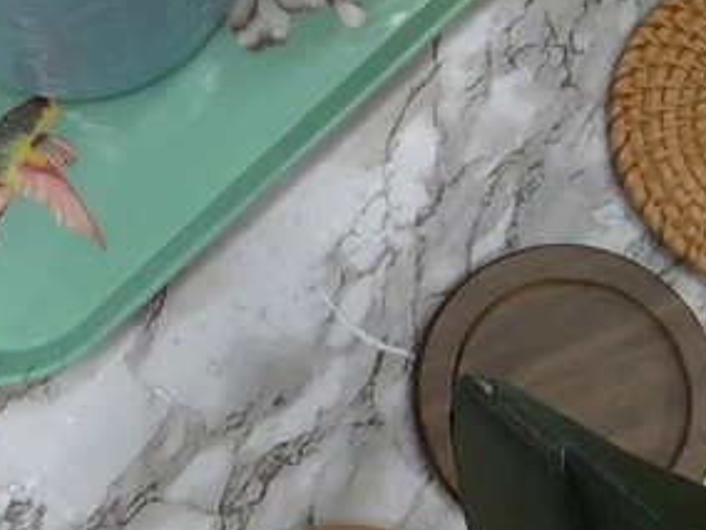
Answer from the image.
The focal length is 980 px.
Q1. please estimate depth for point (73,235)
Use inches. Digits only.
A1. 11.4

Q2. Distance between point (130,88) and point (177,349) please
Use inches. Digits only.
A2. 3.2

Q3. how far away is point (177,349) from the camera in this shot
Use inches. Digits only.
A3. 11.5

